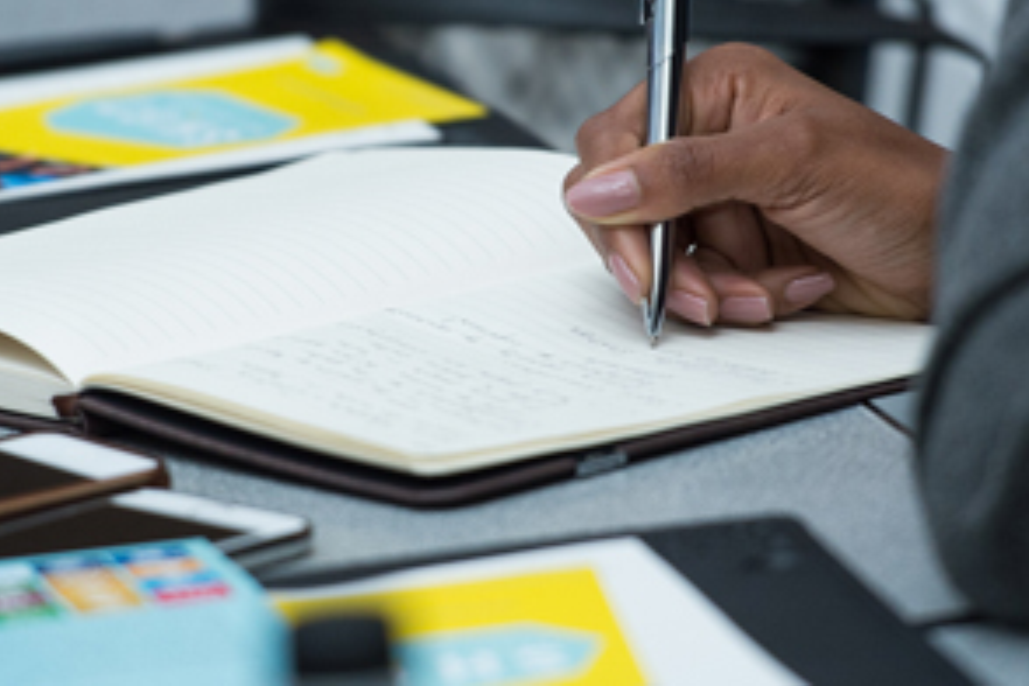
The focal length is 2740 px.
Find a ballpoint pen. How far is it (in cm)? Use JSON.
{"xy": [666, 26], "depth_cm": 72.1}
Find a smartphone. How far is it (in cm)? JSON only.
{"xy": [117, 526], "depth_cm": 60.2}
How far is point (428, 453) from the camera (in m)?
0.630
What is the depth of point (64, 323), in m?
0.687
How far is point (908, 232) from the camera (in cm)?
73.4
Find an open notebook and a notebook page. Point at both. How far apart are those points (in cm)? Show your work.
Open notebook: at (351, 327), depth ≈ 70.7 cm
Notebook page: at (519, 376), depth ≈ 67.8 cm
Offset across the image ≈ 4.6 cm
Depth offset = 70.7 − 67.8 = 2.9 cm
Straight-line distance = √(offset across the image² + depth offset²) = √(4.6² + 2.9²) = 5.4 cm
